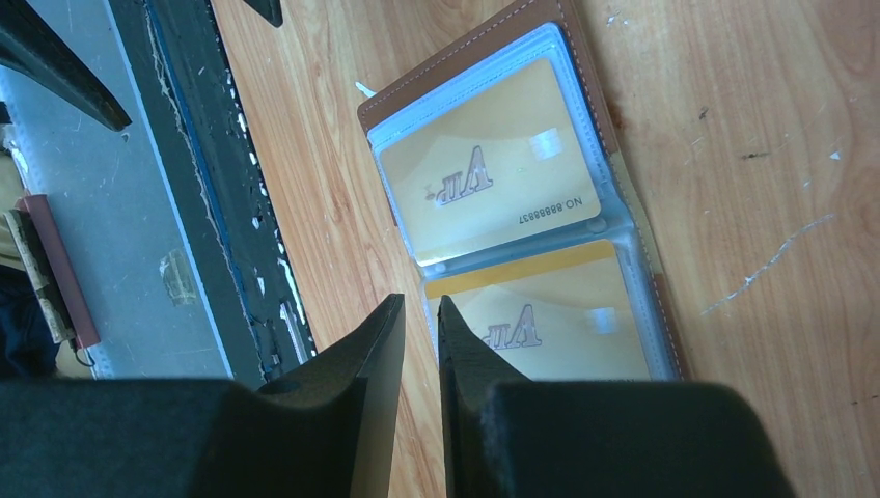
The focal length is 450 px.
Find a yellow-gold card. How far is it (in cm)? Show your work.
Pixel: (487, 175)
Endpoints: (461, 102), (509, 241)
Size in the image = √((509 − 461)² + (241 − 102)²) = 147 px
Actual size ≈ 5.4 cm
Distance from the camera = focal length × actual size / size in the image = 450 × 5.4 / 147 = 16.5 cm
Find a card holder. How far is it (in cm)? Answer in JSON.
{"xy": [518, 210], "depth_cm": 16.1}
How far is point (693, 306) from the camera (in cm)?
14.6
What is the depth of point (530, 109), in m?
0.148
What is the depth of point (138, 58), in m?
0.328
